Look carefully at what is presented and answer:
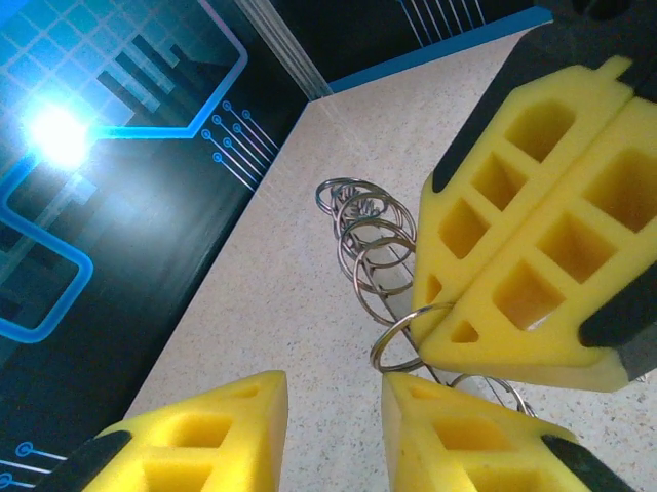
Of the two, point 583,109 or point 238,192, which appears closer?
point 583,109

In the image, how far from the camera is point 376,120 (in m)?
0.636

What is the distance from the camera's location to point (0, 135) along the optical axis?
487mm

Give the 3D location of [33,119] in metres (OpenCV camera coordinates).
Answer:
(-0.382, -0.163, 0.511)

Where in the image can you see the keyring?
[379,347]

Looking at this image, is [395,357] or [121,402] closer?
[395,357]

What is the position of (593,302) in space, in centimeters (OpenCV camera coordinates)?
(4.1, 0.9, 6.1)

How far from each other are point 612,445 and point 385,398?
0.244 metres

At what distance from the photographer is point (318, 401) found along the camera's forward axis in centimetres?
39.0

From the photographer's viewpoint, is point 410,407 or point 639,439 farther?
point 639,439

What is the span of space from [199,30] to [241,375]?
578 mm

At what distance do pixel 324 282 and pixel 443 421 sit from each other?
0.415m

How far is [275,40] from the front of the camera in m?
0.783

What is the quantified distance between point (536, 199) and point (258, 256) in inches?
21.84

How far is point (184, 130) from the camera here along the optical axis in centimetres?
66.2

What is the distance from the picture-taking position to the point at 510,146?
0.075 m

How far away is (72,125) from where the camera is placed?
543mm

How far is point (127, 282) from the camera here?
593 mm
